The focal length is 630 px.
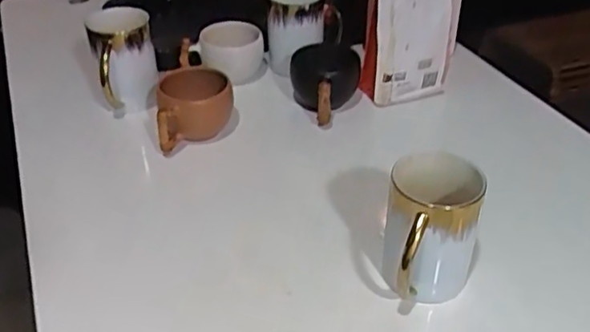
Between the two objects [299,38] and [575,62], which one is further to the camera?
[575,62]

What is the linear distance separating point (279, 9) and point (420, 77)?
19.2 centimetres

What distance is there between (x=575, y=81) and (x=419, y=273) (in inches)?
69.74

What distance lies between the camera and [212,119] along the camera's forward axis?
0.681 m

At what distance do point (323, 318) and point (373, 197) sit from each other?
0.155 meters

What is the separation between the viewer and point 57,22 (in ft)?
3.163

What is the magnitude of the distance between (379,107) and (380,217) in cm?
20.8

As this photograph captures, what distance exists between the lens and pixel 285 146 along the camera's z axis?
2.404ft

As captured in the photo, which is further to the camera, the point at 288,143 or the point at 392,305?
the point at 288,143

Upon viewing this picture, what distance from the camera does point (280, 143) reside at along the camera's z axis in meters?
0.734

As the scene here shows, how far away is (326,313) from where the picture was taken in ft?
1.690

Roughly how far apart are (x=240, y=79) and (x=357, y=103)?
152 mm

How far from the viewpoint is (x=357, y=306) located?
0.511 meters

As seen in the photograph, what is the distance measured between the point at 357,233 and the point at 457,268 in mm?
127

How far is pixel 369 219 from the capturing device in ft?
1.981

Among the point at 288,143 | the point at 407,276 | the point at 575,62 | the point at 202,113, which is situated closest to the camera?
the point at 407,276

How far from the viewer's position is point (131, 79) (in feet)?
2.328

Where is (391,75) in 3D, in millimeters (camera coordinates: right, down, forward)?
(115, -108, 749)

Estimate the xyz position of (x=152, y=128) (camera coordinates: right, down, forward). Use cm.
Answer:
(-16.1, -4.2, 71.0)

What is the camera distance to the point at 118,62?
2.247 feet

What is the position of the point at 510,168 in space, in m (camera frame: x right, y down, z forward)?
(0.229, 0.003, 0.666)

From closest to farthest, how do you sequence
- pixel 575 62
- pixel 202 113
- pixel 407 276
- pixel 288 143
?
pixel 407 276
pixel 202 113
pixel 288 143
pixel 575 62

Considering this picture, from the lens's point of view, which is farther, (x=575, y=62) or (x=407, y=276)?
(x=575, y=62)
